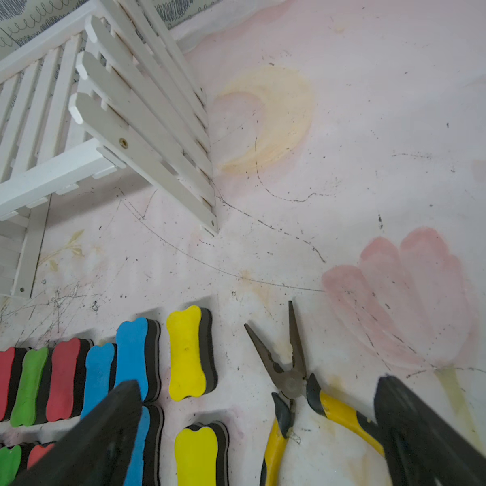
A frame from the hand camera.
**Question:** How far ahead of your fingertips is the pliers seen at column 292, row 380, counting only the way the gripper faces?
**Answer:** 0.079m

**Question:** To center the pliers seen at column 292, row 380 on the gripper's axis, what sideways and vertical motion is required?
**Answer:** 0.028m to the right, 0.097m down

